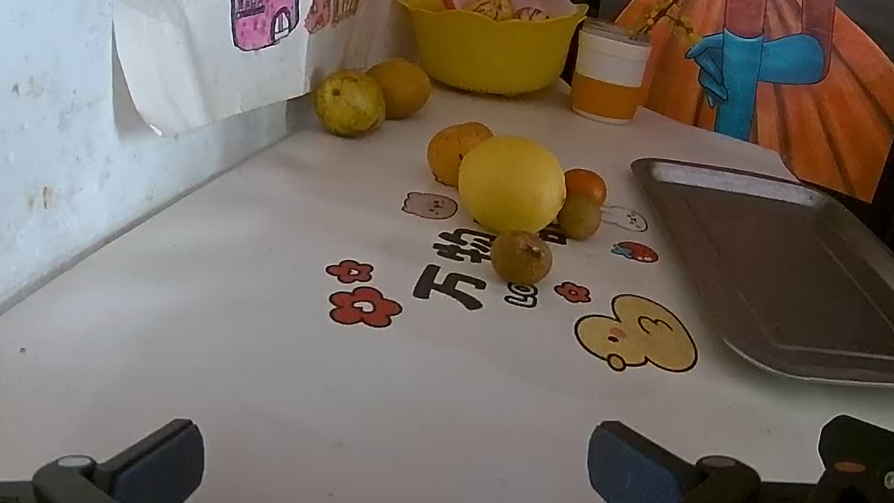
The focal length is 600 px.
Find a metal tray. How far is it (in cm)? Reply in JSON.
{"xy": [799, 285], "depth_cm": 32.3}
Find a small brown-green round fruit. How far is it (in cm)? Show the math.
Location: (519, 256)
Opposite edges: (491, 258), (552, 258)
Apparent size = 552 - 491 = 61 px
Actual size ≈ 2.9 cm
Distance from the camera = focal length · actual size / apparent size = 600 · 2.9 / 61 = 28.5 cm
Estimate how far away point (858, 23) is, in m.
0.722
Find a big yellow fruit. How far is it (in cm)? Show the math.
Location: (510, 179)
Opposite edges: (458, 184), (565, 184)
Apparent size = 565 - 458 = 107 px
Actual size ≈ 5.8 cm
Distance from the camera = focal length · actual size / apparent size = 600 · 5.8 / 107 = 32.5 cm
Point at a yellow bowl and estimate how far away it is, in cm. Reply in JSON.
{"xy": [465, 51], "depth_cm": 58.9}
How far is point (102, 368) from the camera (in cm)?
19.8
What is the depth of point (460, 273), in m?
0.291
